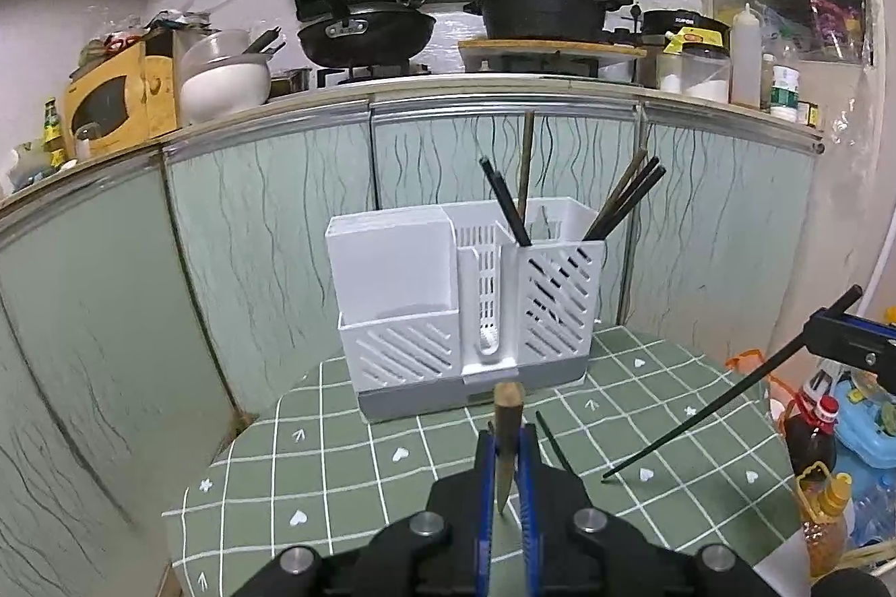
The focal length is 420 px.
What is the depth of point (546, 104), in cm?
58.9
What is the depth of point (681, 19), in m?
0.715
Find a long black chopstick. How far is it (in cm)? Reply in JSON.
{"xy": [493, 175], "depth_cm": 26.9}
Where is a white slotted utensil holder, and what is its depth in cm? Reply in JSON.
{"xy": [508, 312], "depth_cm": 37.3}
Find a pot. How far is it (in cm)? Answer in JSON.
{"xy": [523, 11], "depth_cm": 67.2}
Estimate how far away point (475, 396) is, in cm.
40.3
